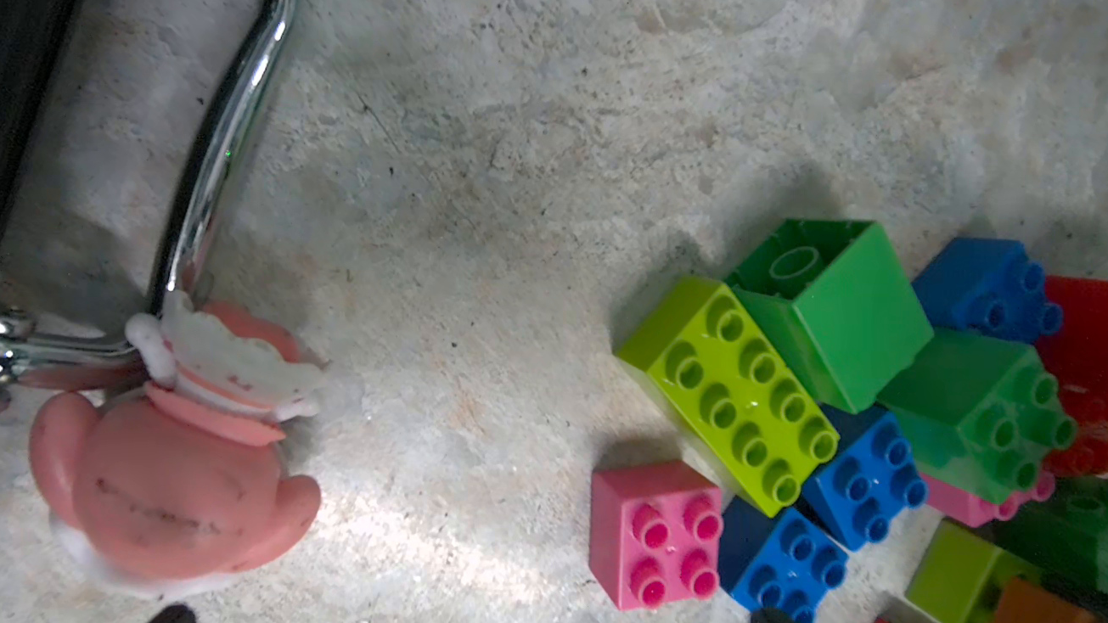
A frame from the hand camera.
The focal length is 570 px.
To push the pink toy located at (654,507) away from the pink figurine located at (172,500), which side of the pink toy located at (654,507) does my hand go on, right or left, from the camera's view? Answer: left
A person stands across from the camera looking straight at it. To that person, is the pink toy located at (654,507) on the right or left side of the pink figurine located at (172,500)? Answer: left
